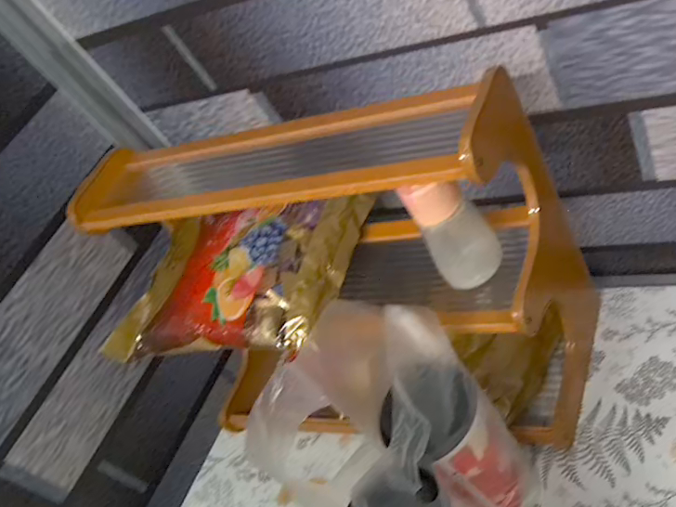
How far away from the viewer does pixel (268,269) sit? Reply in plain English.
I'd estimate 28.3 inches.

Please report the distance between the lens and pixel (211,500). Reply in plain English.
Roughly 33.6 inches.

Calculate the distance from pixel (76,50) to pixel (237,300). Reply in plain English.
Best guess: 14.7 inches.

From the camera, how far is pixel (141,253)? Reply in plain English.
The depth is 37.9 inches.

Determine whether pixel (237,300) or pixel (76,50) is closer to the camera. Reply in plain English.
Pixel (237,300), by the look of it.

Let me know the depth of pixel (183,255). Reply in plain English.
Somewhere near 31.7 inches.

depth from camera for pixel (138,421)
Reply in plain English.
It's about 36.5 inches away.

